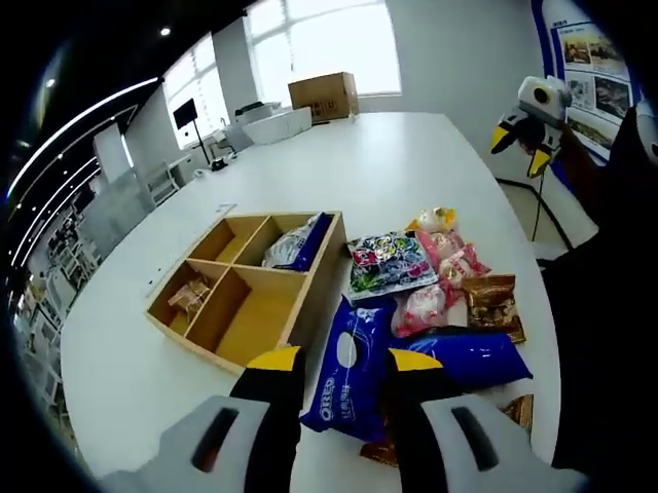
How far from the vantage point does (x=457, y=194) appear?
0.338m

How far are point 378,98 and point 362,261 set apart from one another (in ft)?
7.318

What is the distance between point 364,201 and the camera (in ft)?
1.170

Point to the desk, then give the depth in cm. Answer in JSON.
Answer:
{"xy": [390, 163], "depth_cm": 48.5}

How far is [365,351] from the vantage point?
0.431 ft

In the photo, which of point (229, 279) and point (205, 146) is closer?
point (229, 279)

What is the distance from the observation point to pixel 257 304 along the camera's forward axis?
0.217m

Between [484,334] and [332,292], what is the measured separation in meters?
0.152

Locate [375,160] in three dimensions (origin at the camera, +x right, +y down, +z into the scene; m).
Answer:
(0.089, -0.226, 0.514)

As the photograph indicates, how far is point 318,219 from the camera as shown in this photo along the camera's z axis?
0.235m

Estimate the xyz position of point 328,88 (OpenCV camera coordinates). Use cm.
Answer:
(-9.4, -120.0, 128.5)

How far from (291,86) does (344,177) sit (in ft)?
4.915

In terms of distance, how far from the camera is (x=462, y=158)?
0.478 metres

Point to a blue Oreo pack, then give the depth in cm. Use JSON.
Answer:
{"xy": [353, 373], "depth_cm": 12.1}

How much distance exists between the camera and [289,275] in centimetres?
19.2

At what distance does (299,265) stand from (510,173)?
8.470ft

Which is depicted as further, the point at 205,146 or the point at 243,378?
the point at 205,146

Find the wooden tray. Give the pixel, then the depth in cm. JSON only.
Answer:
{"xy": [262, 309], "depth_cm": 21.2}

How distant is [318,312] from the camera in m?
0.192

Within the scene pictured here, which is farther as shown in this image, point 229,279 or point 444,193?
point 444,193
